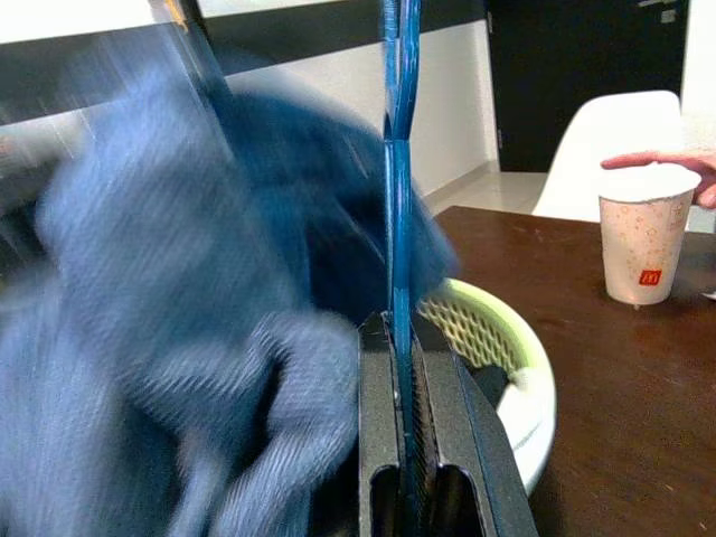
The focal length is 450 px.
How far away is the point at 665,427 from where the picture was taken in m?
0.327

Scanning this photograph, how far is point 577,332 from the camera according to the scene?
1.465ft

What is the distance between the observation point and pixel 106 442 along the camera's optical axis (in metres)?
0.101

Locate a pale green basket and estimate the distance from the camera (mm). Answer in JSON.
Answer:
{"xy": [492, 337], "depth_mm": 341}

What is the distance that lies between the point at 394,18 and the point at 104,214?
75 mm

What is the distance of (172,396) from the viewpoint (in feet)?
0.310

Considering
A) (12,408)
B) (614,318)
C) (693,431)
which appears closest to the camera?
(12,408)

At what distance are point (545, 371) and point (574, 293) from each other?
10.41 inches

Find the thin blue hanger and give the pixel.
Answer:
(394, 168)

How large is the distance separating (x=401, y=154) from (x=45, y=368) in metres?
0.102

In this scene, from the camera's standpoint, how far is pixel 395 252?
0.309ft

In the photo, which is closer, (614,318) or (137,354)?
(137,354)

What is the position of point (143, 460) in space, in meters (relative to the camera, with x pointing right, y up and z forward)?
(-0.049, -0.045, 0.102)

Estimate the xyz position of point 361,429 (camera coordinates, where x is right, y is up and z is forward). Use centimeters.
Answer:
(0.1, -2.7, 7.3)

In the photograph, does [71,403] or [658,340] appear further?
[658,340]

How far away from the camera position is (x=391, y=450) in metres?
0.069

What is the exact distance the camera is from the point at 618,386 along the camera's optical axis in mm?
372

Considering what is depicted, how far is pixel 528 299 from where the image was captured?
0.519 metres

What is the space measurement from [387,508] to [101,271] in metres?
0.073

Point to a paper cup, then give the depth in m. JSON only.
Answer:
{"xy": [643, 247], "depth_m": 0.439}
